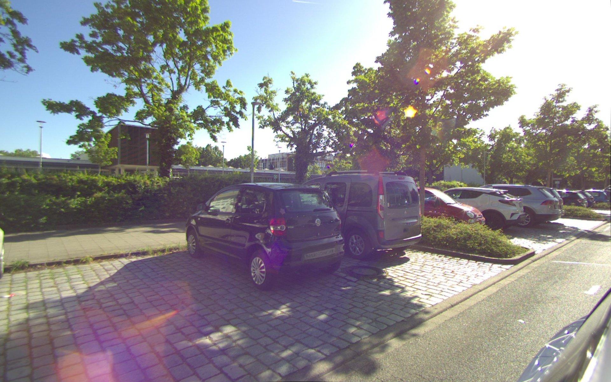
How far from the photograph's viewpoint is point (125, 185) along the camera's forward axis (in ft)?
35.6

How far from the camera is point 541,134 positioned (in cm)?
1800

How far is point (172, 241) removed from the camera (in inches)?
296

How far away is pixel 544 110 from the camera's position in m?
17.5

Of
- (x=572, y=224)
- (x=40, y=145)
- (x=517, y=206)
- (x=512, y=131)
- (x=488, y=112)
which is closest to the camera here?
(x=488, y=112)

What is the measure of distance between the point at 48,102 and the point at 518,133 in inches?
1602

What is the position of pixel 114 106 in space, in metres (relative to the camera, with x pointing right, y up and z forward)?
(-7.73, 3.20, 13.05)

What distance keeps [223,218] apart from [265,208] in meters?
1.18

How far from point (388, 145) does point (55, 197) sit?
17264 millimetres

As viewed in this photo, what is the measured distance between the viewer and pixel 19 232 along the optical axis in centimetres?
817

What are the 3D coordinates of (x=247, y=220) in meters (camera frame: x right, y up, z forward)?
(-0.86, -0.51, 5.01)

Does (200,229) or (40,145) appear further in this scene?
(40,145)

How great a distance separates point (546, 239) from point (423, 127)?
197 inches

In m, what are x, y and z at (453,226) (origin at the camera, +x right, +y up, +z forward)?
(3.90, -0.98, 8.12)

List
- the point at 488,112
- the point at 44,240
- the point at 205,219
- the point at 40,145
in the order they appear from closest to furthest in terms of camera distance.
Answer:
the point at 205,219, the point at 44,240, the point at 488,112, the point at 40,145

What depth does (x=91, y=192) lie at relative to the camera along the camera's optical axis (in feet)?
33.6

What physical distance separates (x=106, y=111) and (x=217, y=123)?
4.51 metres

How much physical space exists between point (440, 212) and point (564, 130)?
469 inches

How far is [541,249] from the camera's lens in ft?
25.6

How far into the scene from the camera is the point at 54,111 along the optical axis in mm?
11955

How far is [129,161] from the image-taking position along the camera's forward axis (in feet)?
124

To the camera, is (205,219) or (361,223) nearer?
(205,219)

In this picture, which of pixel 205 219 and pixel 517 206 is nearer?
pixel 205 219
